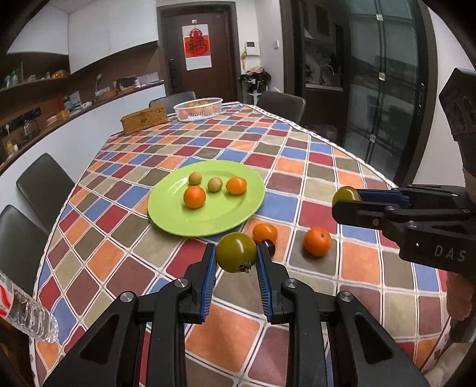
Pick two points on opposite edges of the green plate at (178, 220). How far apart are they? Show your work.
Real size: about 21.4 cm
Edge pixels: (147, 212), (264, 185)
Size in the image = sqrt((264 - 147)^2 + (212 - 185)^2) = 120 px
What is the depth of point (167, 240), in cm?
27.0
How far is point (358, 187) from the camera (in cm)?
34.2
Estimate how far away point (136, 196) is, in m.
0.37
